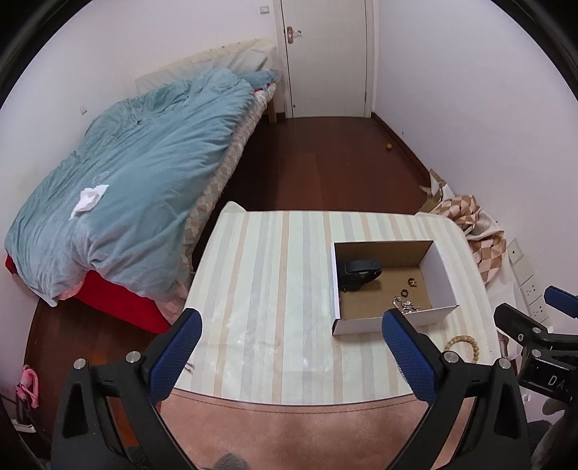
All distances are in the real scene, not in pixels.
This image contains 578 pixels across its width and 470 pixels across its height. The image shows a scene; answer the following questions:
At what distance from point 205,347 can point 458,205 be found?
0.918 metres

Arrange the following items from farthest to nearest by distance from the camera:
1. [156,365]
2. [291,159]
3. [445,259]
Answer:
1. [291,159]
2. [445,259]
3. [156,365]

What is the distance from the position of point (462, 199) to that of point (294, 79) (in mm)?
1940

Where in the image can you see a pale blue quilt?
(137, 174)

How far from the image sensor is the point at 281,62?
62.30 inches

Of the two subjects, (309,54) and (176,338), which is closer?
(176,338)

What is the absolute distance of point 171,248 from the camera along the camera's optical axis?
384 mm

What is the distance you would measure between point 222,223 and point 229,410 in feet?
1.212

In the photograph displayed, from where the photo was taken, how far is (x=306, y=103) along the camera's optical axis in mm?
1985

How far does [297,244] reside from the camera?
0.417 m

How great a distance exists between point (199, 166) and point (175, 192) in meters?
0.121

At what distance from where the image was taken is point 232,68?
1.529 meters

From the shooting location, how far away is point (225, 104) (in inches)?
29.46

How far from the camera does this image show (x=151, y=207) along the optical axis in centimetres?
34.8

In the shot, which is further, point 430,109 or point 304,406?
point 430,109

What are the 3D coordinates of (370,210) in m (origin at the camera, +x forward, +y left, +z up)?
(1.119, -0.425, 0.187)

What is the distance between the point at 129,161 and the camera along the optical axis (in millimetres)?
515

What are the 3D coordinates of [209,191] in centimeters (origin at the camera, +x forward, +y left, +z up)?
(57.6, 22.5, 15.0)

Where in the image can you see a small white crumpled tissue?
(87, 200)
